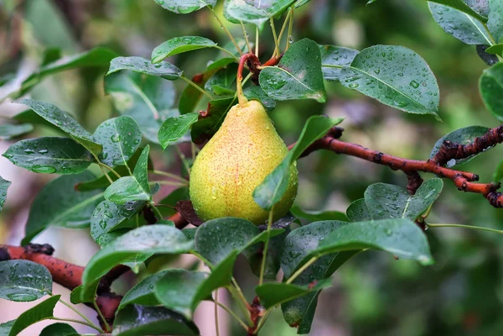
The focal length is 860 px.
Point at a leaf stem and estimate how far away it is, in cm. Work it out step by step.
Location: (266, 248)
Opposite edges: (260, 285), (272, 206)
Apparent size = √((272 − 260)² + (285 − 206)²) = 80 px
Actual size ≈ 4.6 cm
Distance from the camera = focal length × actual size / apparent size = 860 × 4.6 / 80 = 49.4 cm
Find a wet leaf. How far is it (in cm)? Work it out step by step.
Location: (394, 79)
Opposite edges: (351, 63), (439, 96)
Apparent size = √((439 − 351)² + (96 − 63)²) = 94 px
Actual size ≈ 6.0 cm
Distance from the camera = focal length × actual size / apparent size = 860 × 6.0 / 94 = 54.9 cm
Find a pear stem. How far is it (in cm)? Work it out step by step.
Location: (241, 80)
Opposite edges: (240, 106), (243, 55)
Apparent size = √((243 − 240)² + (106 − 55)²) = 51 px
Actual size ≈ 3.4 cm
Distance from the camera = focal length × actual size / apparent size = 860 × 3.4 / 51 = 57.3 cm
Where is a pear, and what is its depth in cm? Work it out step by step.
Location: (240, 167)
Opposite edges: (220, 217), (262, 106)
Apparent size = √((262 − 220)² + (217 − 106)²) = 119 px
Actual size ≈ 7.6 cm
Distance from the camera = focal length × actual size / apparent size = 860 × 7.6 / 119 = 54.9 cm
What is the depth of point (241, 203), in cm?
54.3
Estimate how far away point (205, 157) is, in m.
0.56
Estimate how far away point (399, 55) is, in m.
0.56
